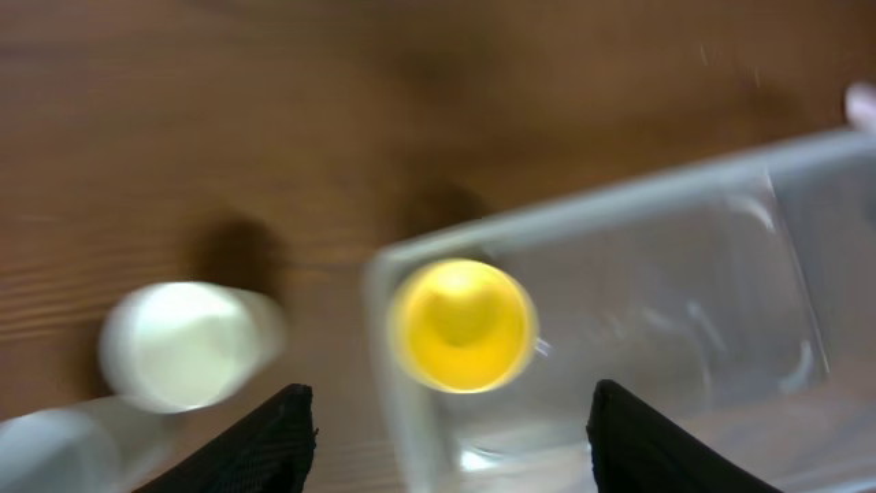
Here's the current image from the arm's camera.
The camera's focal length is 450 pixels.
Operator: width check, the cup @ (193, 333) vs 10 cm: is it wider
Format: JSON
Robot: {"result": false}
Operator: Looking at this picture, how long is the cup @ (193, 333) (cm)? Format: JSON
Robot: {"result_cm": 15}
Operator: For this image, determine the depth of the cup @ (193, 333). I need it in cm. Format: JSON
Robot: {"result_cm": 27}
